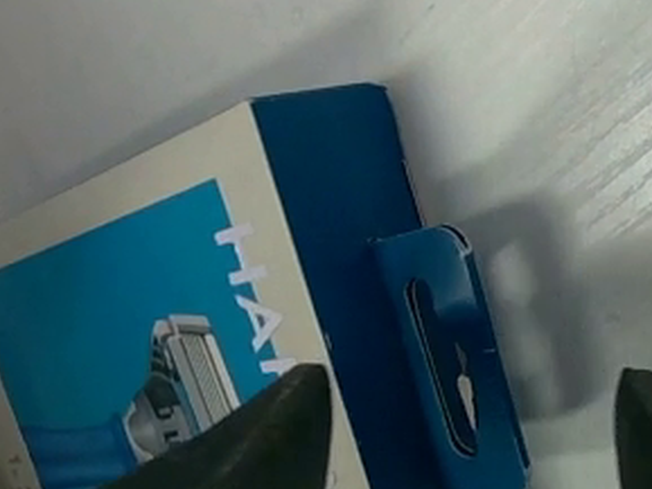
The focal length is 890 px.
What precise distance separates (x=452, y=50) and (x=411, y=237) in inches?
1.40

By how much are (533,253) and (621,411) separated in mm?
35

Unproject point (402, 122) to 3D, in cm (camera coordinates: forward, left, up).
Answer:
(17.6, -1.5, 2.4)

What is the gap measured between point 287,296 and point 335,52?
0.06 m

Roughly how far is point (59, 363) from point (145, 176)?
0.07m

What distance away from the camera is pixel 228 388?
0.18 metres

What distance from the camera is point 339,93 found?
16.9cm

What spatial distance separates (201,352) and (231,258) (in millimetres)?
26

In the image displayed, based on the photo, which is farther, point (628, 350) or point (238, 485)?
point (628, 350)

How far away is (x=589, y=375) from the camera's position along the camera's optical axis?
156 mm

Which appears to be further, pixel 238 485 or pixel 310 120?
pixel 310 120

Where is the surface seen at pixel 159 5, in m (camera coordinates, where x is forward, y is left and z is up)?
(0.226, 0.040, 0.058)

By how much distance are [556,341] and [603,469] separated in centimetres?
2.6

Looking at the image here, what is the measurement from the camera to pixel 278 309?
6.46 inches

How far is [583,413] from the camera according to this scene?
0.16 meters

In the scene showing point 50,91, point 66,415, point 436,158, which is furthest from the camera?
point 50,91

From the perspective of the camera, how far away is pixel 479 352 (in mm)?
154

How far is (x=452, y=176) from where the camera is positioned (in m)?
0.17

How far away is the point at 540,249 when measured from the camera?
15.8 centimetres

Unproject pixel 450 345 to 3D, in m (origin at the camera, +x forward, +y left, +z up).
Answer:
(0.158, -0.022, -0.018)

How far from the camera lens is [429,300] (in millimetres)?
159

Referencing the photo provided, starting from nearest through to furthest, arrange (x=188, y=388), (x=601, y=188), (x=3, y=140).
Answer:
(x=601, y=188) < (x=188, y=388) < (x=3, y=140)

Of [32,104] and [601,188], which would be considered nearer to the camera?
[601,188]
